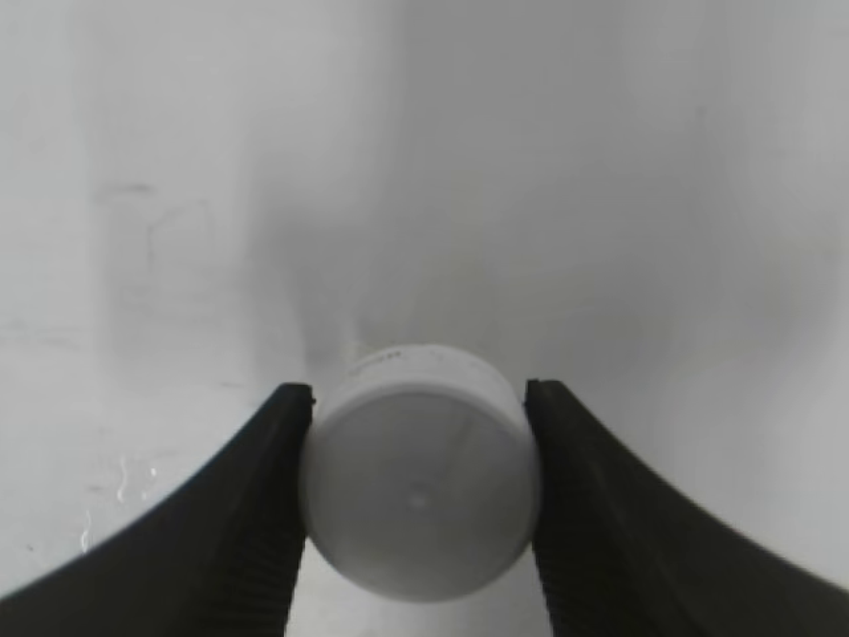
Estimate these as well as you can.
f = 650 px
Ignore everything else; how wide is the cap @ <421, 490>? Use inches.
=> 1.5
